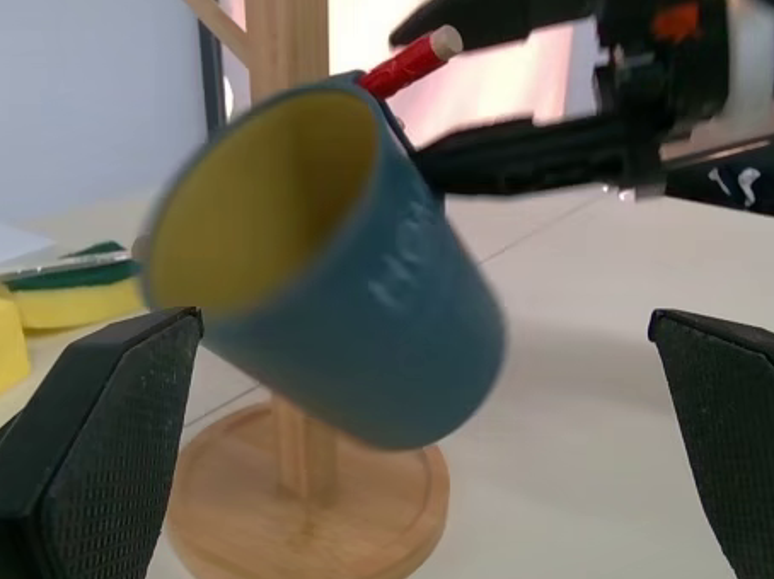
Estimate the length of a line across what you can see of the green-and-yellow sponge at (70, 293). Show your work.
Actual size ≈ 3.8 cm
Edge pixels: (67, 270), (76, 326)
Size in pixels = √((76 − 67)² + (326 − 270)²) = 57 px
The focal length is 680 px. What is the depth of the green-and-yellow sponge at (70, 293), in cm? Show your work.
Depth = focal length × actual size / size in pixels = 680 × 3.8 / 57 = 45.3 cm
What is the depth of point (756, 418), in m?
0.075
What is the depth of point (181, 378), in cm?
9.3
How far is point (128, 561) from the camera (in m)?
0.072
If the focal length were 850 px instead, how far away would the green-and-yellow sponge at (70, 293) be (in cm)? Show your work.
Depth = focal length × actual size / size in pixels = 850 × 3.8 / 57 = 56.7 cm
